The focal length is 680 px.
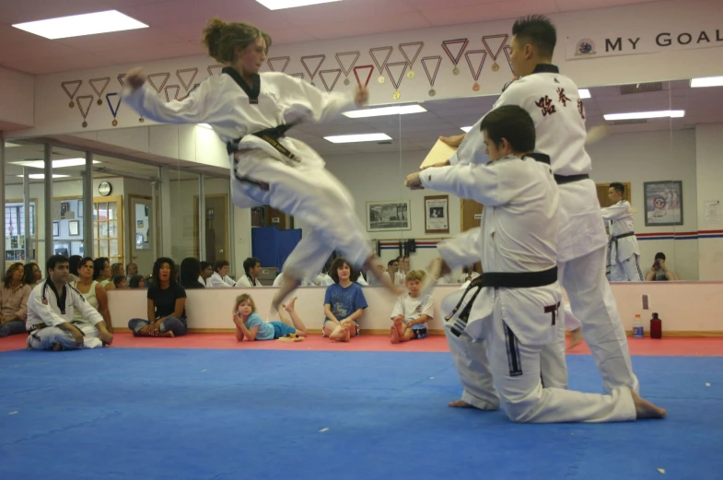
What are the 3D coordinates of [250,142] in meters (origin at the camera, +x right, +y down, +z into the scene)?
(-0.58, -0.51, 3.56)

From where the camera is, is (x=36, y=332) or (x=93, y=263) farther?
(x=93, y=263)

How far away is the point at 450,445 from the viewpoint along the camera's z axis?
3.00 m

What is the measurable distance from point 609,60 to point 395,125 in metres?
2.55

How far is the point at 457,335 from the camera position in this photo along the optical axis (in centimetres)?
352

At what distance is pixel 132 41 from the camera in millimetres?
8586

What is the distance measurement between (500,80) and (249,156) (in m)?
4.90

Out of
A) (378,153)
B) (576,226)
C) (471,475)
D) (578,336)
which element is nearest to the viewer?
(471,475)

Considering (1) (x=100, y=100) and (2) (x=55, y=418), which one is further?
(1) (x=100, y=100)

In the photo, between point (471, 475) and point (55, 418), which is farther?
point (55, 418)

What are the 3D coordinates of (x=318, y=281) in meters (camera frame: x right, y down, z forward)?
(-0.56, 0.53, 8.79)

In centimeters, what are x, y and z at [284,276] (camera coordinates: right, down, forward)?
(-43, 21, 383)

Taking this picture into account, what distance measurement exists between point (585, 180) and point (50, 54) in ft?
26.3

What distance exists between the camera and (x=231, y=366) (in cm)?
593

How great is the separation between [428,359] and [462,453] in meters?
3.08

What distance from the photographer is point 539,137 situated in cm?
341

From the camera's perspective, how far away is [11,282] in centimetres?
939

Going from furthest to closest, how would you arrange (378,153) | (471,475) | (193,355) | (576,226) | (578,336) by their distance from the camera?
1. (378,153)
2. (193,355)
3. (578,336)
4. (576,226)
5. (471,475)

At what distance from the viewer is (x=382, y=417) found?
3631 mm

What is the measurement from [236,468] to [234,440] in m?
0.48

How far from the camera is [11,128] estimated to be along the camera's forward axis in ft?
32.8

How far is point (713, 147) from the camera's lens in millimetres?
7324

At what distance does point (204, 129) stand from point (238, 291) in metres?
2.34
